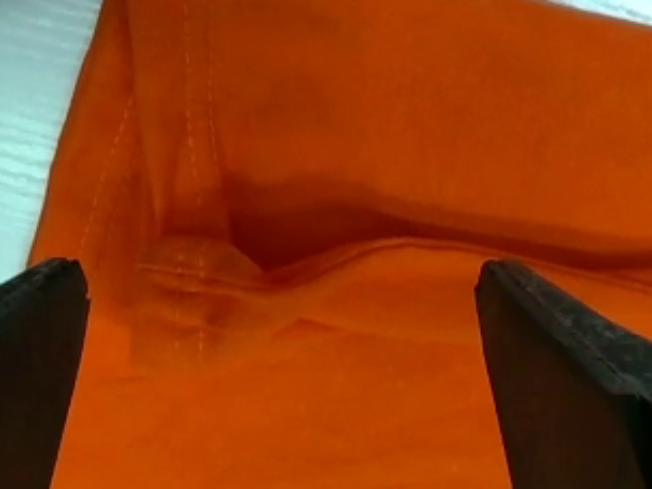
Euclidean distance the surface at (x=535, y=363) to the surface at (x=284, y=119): 117 millimetres
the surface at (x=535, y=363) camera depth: 117 millimetres
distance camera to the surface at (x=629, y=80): 213 millimetres
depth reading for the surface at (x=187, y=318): 213 millimetres
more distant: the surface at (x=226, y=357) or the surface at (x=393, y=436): The surface at (x=393, y=436)
